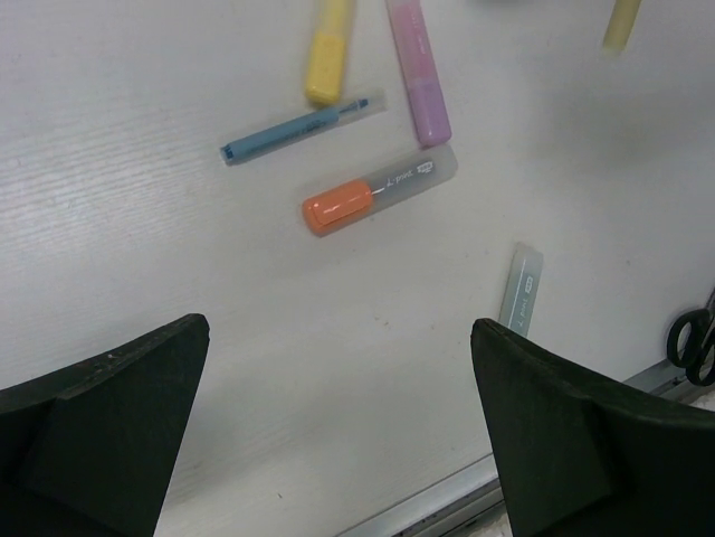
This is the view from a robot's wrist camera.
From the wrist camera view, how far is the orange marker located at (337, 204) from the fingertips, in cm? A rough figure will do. 15 cm
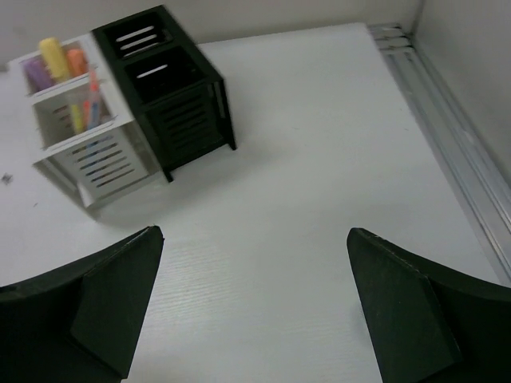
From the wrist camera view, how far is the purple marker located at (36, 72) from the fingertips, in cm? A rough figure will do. 40 cm
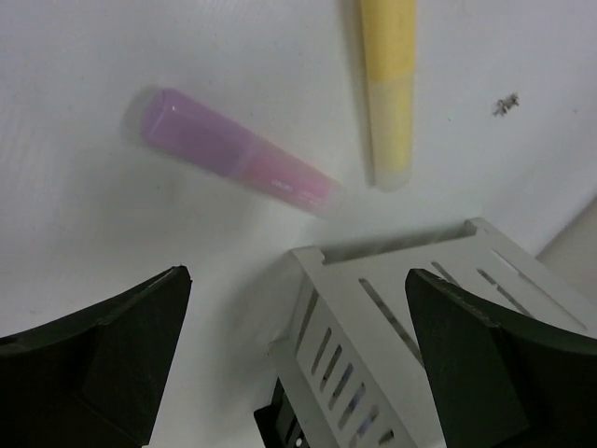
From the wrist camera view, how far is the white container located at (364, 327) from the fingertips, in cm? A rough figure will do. 7 cm
